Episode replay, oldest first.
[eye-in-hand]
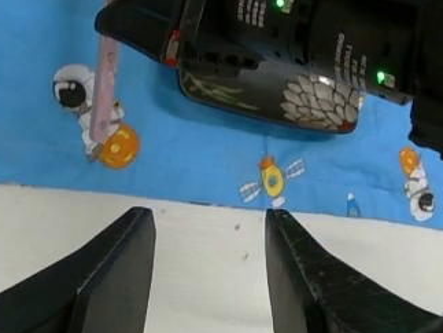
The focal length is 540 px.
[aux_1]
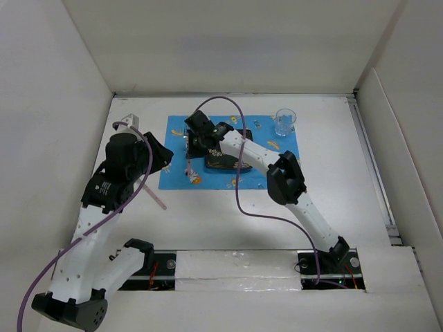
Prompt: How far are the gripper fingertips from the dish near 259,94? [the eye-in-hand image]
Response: About 32.1 cm.

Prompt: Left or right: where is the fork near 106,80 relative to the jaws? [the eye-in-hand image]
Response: Left.

